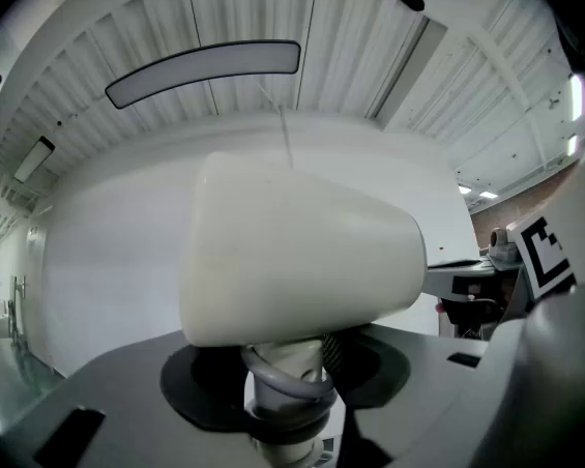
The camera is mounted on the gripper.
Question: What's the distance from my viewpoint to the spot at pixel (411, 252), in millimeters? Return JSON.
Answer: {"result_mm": 72}

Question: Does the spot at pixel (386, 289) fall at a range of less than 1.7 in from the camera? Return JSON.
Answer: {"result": false}

